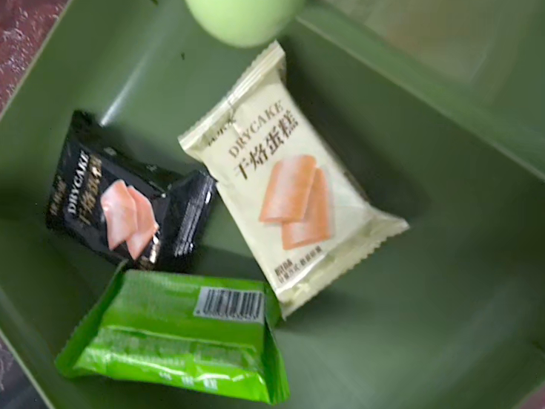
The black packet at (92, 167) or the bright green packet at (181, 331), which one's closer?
the bright green packet
